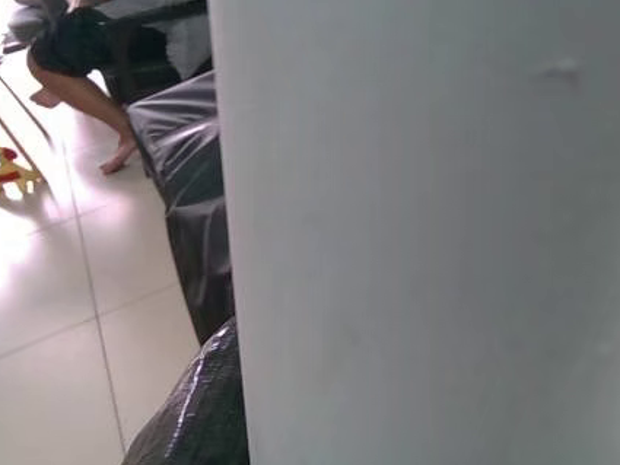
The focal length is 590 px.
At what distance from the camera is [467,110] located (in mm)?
48

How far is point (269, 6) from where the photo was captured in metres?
0.054

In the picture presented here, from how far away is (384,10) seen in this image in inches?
1.89

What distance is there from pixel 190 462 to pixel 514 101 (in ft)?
0.149

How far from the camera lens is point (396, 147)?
51mm

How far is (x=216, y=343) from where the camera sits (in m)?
0.073

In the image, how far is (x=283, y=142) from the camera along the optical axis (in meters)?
0.057

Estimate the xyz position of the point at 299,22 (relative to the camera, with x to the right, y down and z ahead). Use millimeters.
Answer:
(-1, -18, 52)

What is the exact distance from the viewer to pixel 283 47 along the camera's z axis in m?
0.054

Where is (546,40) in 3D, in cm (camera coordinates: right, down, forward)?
(1.9, -1.5, 4.6)

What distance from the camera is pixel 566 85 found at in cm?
4.7

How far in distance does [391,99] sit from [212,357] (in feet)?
0.125
